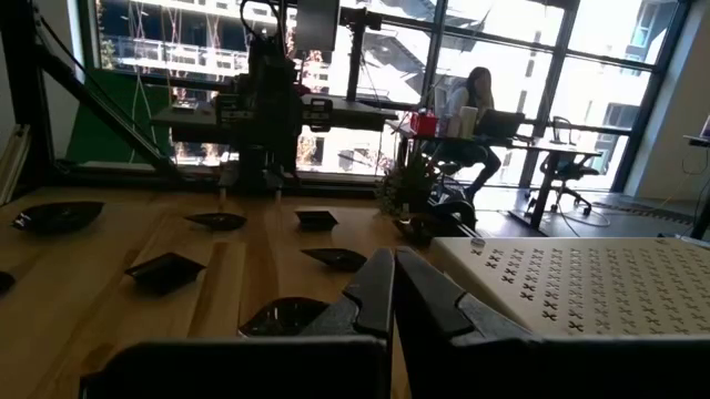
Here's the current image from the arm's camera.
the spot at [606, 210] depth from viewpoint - 4.1 m
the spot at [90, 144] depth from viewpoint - 2.6 m
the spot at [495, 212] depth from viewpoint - 3.7 m
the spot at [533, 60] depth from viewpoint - 3.8 m
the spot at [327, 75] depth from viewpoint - 3.1 m
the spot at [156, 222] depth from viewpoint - 0.6 m
